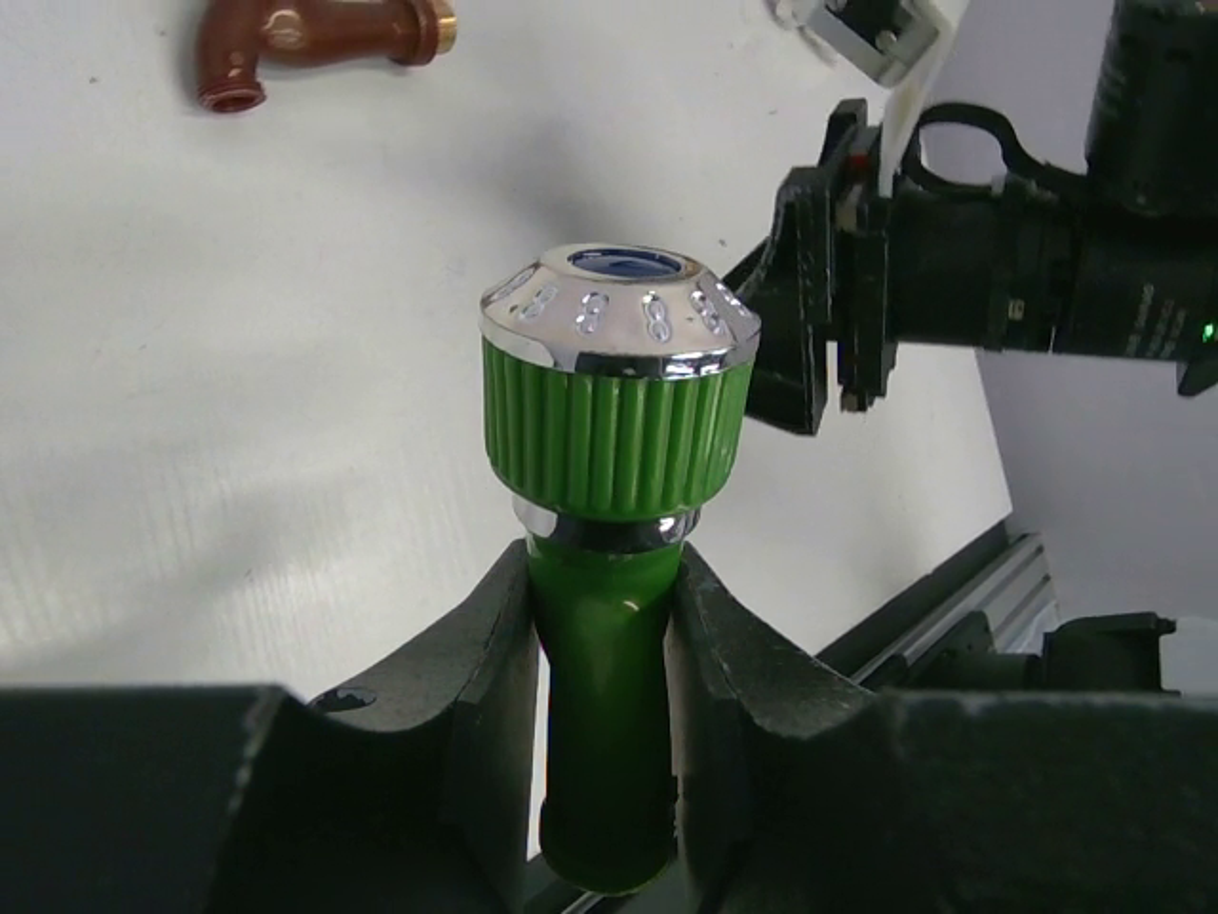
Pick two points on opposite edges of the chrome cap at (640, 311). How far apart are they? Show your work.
Real span ~ 3.8 cm
Opposite edges: (482, 304), (755, 317)
Apparent span = sqrt((755 - 482)**2 + (317 - 304)**2) = 273 px
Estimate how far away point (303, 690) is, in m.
0.230
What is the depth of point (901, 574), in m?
0.528
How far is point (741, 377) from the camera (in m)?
0.103
